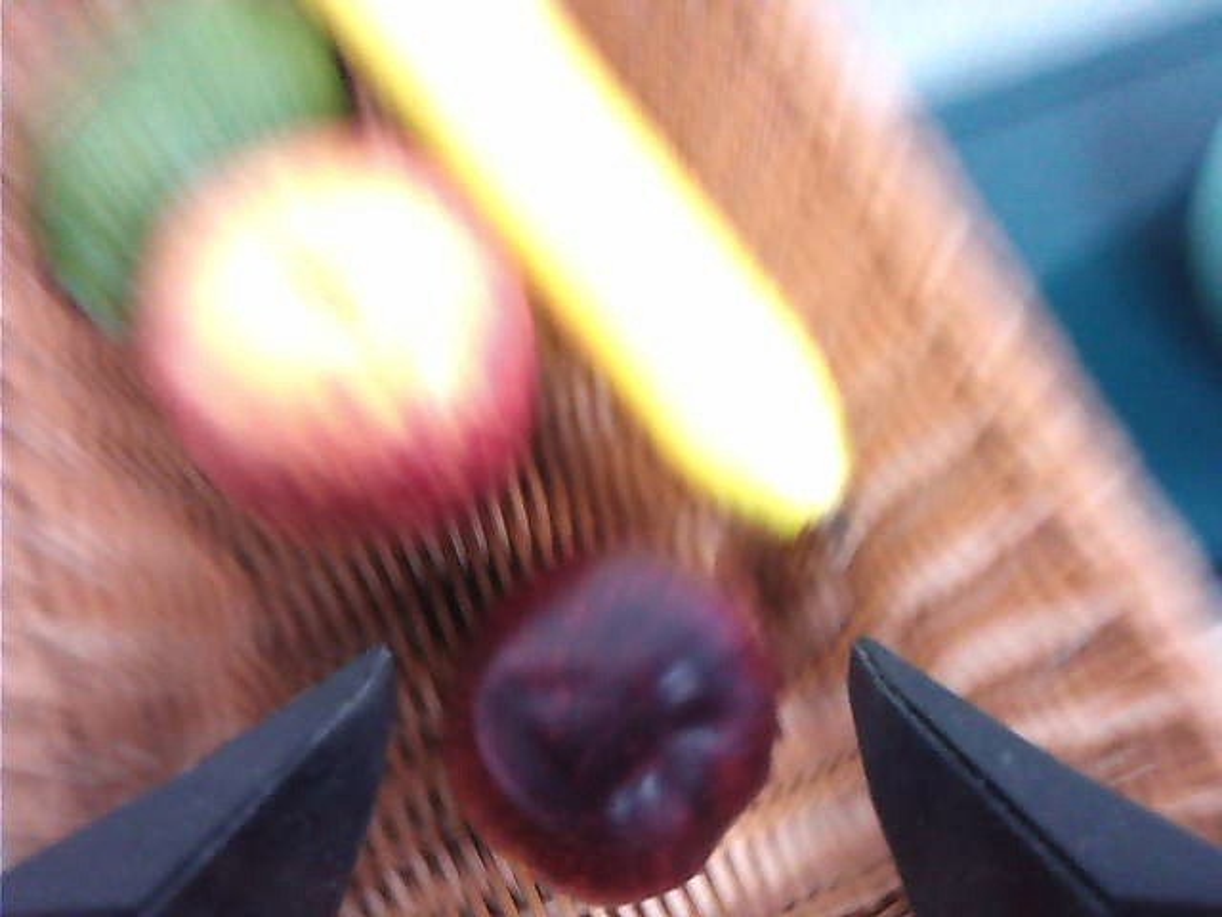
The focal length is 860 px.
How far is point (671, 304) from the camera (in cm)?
18.5
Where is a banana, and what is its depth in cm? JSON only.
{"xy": [631, 266], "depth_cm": 18.7}
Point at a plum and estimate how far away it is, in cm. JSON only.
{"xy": [623, 746], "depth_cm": 13.6}
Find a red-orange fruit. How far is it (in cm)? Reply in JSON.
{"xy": [333, 335], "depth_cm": 15.0}
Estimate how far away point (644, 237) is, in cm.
19.0
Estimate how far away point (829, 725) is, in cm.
19.8
